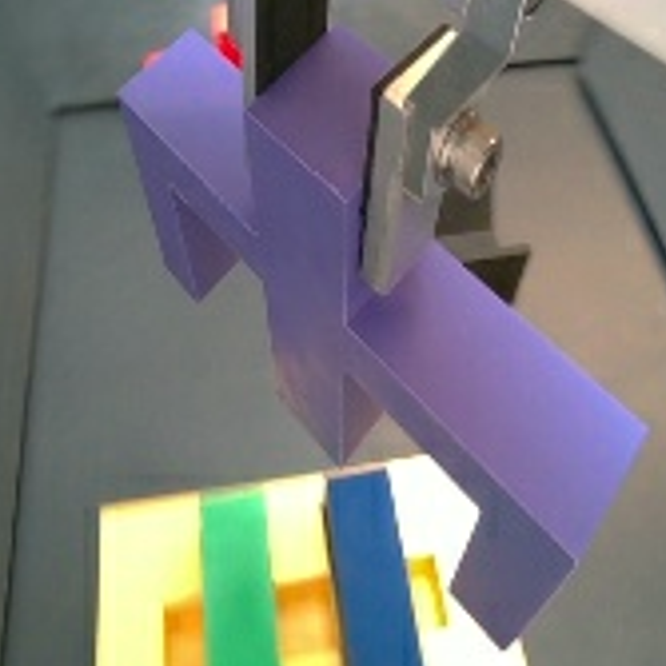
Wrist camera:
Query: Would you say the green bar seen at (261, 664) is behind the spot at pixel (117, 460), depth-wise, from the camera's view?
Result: no
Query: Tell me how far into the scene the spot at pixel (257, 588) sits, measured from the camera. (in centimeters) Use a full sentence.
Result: In this image, the depth of the spot at pixel (257, 588) is roughly 32.7 centimeters.
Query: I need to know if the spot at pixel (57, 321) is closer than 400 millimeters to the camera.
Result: no
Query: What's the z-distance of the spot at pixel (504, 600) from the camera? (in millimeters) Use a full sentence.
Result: The z-distance from the camera to the spot at pixel (504, 600) is 177 millimeters.
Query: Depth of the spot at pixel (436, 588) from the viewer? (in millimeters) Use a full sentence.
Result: The spot at pixel (436, 588) lies at roughly 374 millimeters from the camera.
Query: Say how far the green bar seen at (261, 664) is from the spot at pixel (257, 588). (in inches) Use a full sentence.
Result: The green bar seen at (261, 664) and the spot at pixel (257, 588) sit about 1.1 inches from each other.
